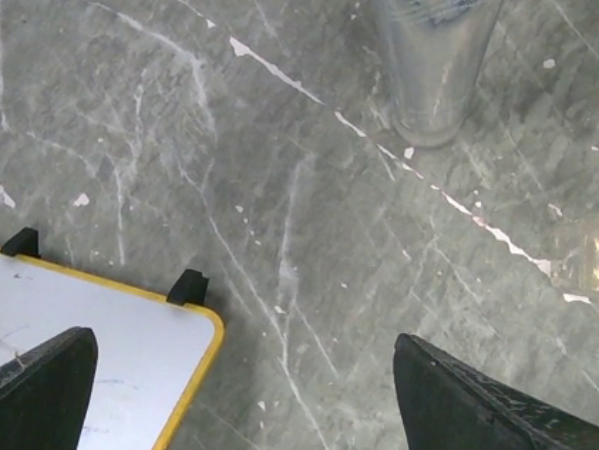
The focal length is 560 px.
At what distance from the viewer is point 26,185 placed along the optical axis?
1.512 ft

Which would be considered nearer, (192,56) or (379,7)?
(379,7)

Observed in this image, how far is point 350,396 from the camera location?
0.370 meters

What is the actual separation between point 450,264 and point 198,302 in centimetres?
17.5

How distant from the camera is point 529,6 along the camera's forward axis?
427 mm

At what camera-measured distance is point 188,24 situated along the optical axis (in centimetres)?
47.6

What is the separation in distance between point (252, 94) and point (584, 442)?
1.308 feet

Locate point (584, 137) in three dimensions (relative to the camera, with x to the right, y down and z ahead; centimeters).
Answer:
(18.8, -5.7, 39.3)

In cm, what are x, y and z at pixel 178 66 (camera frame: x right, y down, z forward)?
(-10.1, -13.1, 46.7)

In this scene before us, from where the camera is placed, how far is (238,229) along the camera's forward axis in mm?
416

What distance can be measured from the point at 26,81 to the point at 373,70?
306 millimetres

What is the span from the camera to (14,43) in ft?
1.660

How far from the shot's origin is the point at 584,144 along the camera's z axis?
39.2 centimetres

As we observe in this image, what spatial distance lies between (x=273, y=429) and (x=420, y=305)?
130mm

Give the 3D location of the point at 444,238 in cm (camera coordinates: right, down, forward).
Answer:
(9.8, 1.0, 38.9)

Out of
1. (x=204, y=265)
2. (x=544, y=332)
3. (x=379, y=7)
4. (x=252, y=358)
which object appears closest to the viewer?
(x=379, y=7)

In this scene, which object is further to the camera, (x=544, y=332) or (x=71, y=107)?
(x=71, y=107)

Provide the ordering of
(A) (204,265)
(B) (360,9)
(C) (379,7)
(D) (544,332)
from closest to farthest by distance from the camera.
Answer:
(C) (379,7)
(D) (544,332)
(A) (204,265)
(B) (360,9)

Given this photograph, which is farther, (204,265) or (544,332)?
(204,265)

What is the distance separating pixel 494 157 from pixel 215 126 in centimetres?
20.7

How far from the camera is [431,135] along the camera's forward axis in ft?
1.279

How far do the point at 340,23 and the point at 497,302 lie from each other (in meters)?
0.241

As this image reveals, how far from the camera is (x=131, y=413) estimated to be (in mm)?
315
